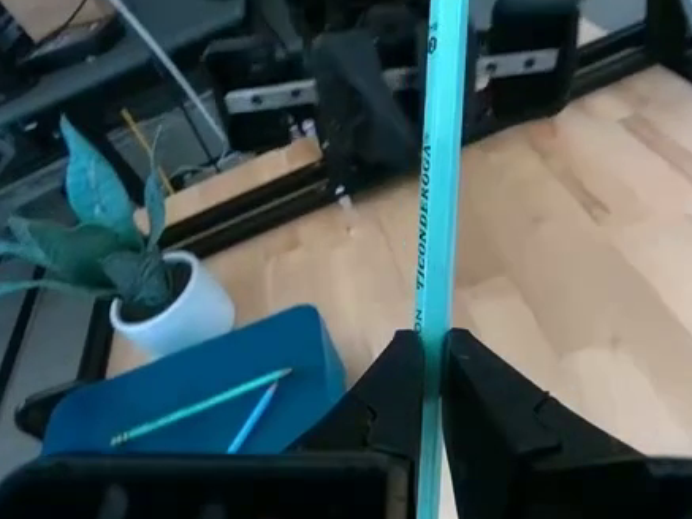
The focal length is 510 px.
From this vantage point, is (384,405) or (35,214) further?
(35,214)

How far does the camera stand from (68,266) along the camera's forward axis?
15.86 inches

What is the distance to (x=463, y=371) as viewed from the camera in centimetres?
8.2

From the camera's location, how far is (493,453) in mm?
66

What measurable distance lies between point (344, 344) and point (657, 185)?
33.1 centimetres

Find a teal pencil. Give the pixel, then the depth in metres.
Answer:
(434, 212), 0.101 metres

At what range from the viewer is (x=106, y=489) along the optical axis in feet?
0.12

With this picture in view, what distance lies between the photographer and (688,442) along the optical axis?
314 millimetres

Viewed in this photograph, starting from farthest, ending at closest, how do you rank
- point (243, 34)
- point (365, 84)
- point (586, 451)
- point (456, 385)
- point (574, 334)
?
point (243, 34), point (574, 334), point (365, 84), point (456, 385), point (586, 451)

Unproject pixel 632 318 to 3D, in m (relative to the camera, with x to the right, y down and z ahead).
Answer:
(0.225, 0.047, 0.384)

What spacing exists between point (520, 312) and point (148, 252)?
32.3 centimetres

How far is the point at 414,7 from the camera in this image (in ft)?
0.85

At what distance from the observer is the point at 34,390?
6.210 ft

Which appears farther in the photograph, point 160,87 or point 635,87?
point 160,87

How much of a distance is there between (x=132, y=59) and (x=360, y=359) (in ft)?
2.18

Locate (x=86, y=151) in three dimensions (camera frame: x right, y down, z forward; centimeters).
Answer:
(-23.1, -9.7, 47.6)

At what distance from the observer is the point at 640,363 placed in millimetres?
360

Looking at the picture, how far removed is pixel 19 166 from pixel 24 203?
0.724 ft
